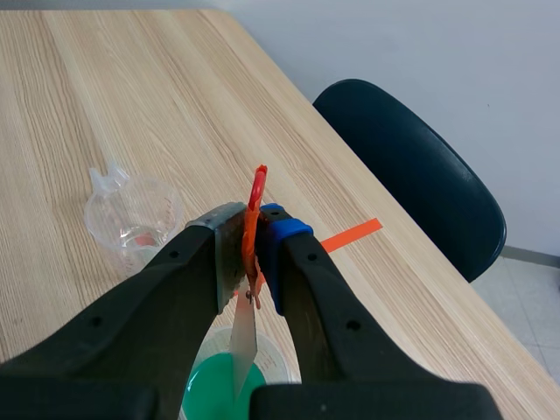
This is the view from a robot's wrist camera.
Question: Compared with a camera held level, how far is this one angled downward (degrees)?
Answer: 51

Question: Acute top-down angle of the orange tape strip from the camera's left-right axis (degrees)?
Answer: 31

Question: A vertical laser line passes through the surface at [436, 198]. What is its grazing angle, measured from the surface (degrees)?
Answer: 31

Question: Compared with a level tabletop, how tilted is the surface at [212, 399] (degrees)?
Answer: 14

